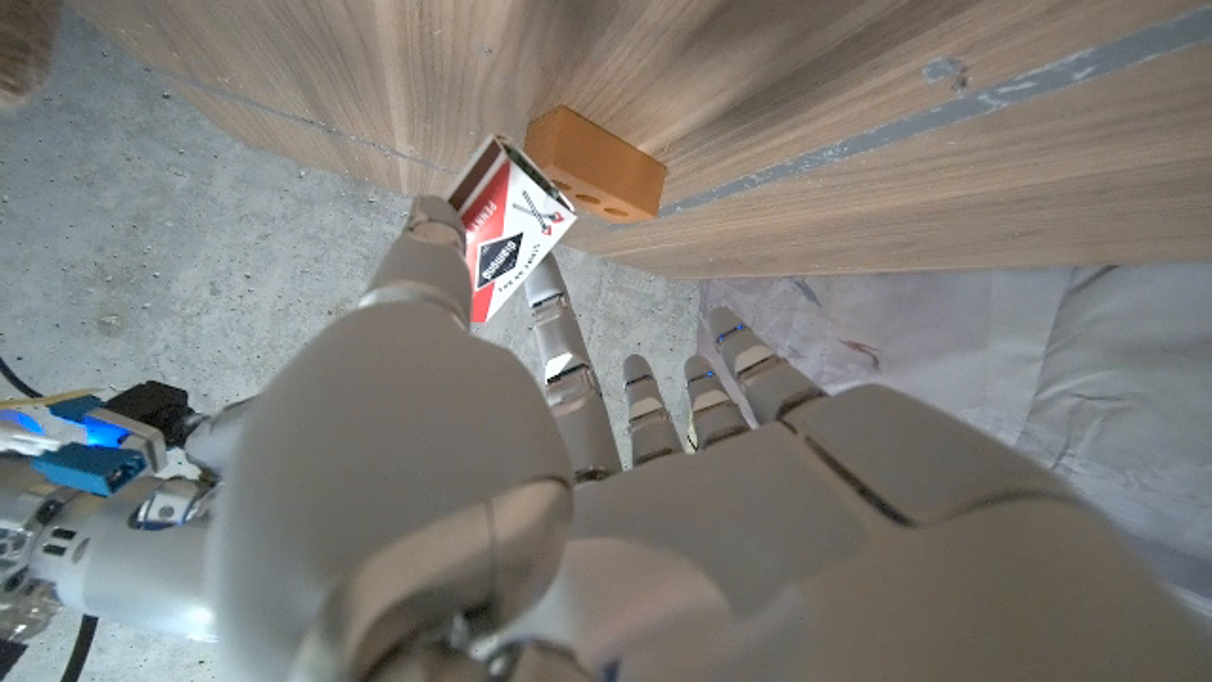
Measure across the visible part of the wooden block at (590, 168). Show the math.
Physical size ≈ 10.9 cm
Endpoints: (526, 131), (657, 208)
Size in the image = √((657 − 526)² + (208 − 131)²) = 152 px
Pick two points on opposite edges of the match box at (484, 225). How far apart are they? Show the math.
Physical size ≈ 3.2 cm
Endpoints: (451, 197), (532, 266)
Size in the image = √((532 − 451)² + (266 − 197)²) = 106 px
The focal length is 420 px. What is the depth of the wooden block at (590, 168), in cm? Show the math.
Depth = focal length × physical size ÷ size in the image = 420 × 10.9 ÷ 152 = 30.1 cm
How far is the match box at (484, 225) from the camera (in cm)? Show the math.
Depth = focal length × physical size ÷ size in the image = 420 × 3.2 ÷ 106 = 12.7 cm
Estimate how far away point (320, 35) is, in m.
0.261
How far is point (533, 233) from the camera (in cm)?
13.4
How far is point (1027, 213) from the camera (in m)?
0.270
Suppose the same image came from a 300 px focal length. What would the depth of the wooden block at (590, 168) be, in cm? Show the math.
Depth = focal length × physical size ÷ size in the image = 300 × 10.9 ÷ 152 = 21.5 cm
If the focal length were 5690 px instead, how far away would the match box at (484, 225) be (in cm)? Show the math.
Depth = focal length × physical size ÷ size in the image = 5690 × 3.2 ÷ 106 = 171.8 cm
